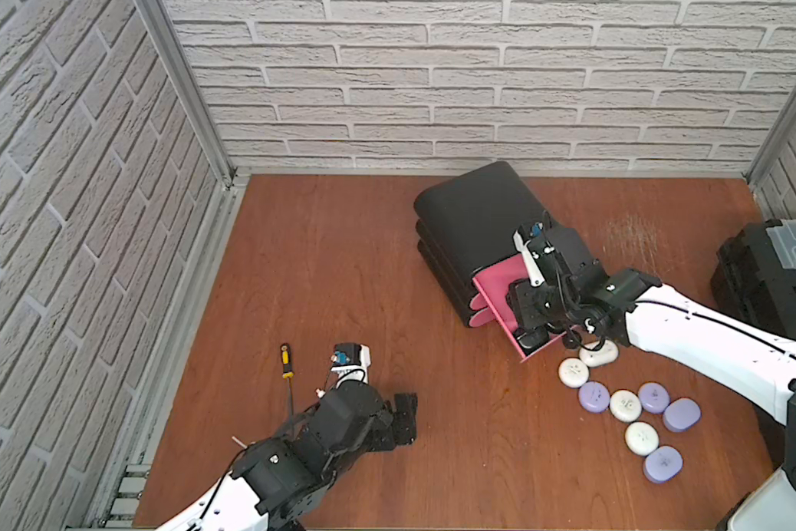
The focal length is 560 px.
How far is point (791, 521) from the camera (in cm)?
55.9
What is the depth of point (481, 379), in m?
0.93
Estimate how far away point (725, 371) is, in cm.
52.6
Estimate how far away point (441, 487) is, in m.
0.83
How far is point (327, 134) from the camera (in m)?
1.20
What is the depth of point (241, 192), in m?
1.22
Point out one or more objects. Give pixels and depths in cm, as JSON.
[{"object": "purple earphone case", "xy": [662, 463], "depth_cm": 82.6}, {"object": "white earphone case", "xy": [641, 438], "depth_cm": 85.3}]
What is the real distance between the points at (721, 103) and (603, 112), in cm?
23.6
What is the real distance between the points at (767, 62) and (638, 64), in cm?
24.1
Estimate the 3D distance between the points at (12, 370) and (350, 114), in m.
0.70
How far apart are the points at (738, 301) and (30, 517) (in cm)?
105.5
